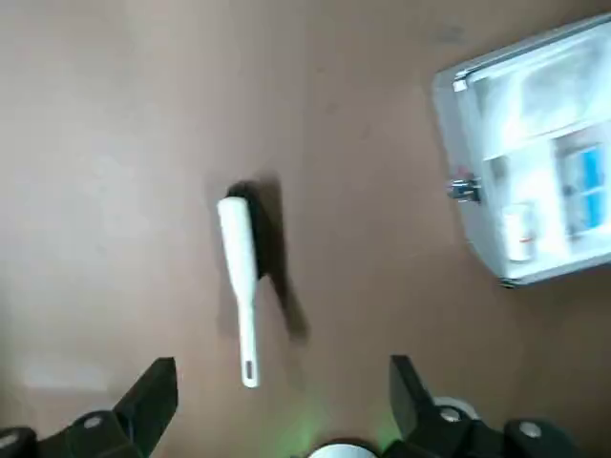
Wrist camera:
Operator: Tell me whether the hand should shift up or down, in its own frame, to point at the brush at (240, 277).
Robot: Down.
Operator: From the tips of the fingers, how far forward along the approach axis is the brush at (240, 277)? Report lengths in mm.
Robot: 359mm.
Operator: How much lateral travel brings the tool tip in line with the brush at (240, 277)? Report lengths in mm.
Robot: Left by 86mm.
